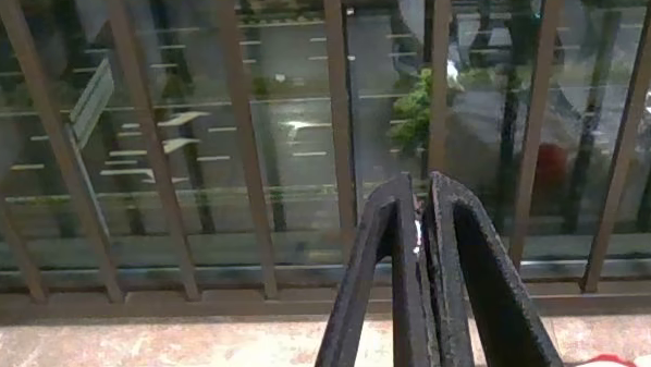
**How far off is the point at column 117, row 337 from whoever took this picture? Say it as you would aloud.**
One hundred eighteen centimetres.

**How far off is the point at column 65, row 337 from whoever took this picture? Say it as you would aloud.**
One hundred nineteen centimetres.

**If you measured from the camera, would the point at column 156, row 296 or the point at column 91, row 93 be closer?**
The point at column 91, row 93.

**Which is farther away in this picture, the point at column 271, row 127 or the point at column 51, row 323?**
The point at column 51, row 323.

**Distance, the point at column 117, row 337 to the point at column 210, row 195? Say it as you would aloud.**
Thirty-one centimetres.

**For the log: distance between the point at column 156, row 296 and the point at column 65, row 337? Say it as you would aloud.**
Seventeen centimetres.

